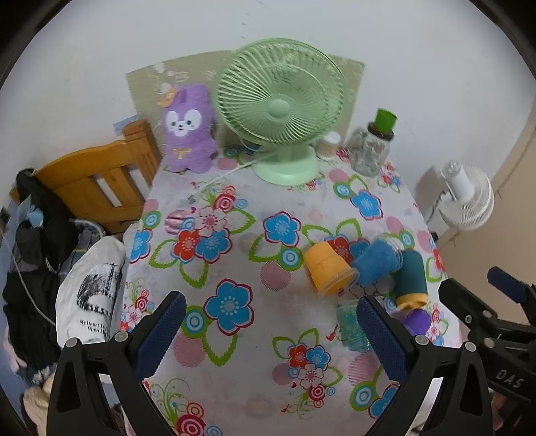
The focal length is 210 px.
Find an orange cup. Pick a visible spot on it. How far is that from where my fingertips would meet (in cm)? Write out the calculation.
Where the fingertips would meet: at (269, 287), depth ≈ 13.1 cm
Orange cup: at (330, 271), depth ≈ 29.8 cm
Ahead = object depth - fingertip depth = 29.8 - 13.1 = 16.7 cm
Right of the fingertips ≈ 9.2 cm
Down from the fingertips ≈ 2.3 cm
Distance = sqrt(ahead^2 + right^2 + down^2) = sqrt(16.7^2 + 9.2^2 + 2.3^2) = 19.2 cm
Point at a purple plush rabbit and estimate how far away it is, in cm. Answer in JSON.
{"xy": [188, 115], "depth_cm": 39.0}
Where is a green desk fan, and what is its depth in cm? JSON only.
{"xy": [281, 93], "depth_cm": 25.0}
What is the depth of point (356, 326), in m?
0.264
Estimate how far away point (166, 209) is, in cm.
43.2
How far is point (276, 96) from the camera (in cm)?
25.5
